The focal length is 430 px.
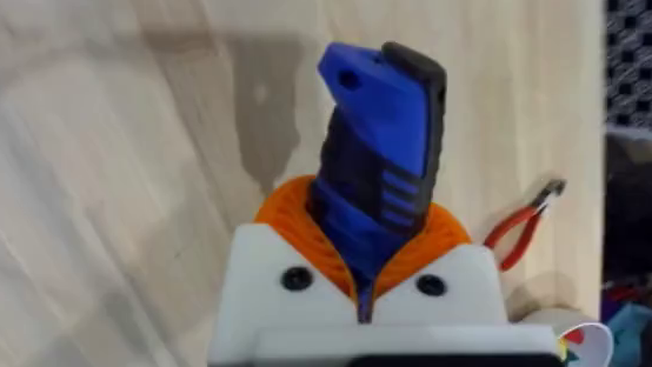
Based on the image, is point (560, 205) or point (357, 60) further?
point (560, 205)

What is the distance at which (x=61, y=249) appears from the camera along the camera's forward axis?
13.55 inches

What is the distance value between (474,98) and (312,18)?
189 millimetres

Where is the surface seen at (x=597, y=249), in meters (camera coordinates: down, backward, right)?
(0.096, -0.600, 0.389)

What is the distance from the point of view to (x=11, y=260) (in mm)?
335

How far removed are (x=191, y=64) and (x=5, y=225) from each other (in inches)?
6.96

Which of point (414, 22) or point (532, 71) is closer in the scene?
point (414, 22)

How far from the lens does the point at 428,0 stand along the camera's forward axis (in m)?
0.377

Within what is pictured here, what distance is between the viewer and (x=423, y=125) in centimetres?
14.3

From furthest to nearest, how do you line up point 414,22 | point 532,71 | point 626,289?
point 626,289, point 532,71, point 414,22

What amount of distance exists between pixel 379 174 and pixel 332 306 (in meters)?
0.053

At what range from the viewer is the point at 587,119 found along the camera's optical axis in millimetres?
500

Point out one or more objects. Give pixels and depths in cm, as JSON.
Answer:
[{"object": "red-handled pliers", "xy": [514, 227], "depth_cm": 51.7}, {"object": "screwdriver", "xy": [372, 164], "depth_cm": 15.4}]

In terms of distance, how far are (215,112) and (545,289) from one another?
50.2 cm

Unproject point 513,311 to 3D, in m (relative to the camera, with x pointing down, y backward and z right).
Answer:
(0.173, -0.576, 0.254)

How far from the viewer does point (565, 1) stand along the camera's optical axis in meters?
0.430

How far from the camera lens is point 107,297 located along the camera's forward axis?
0.371m

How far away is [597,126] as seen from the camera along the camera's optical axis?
51.0 cm
